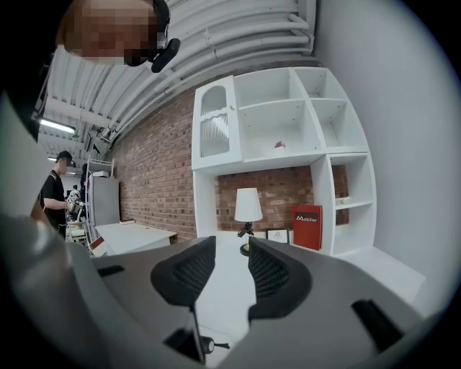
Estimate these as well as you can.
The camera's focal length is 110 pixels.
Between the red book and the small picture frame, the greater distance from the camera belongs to the small picture frame.
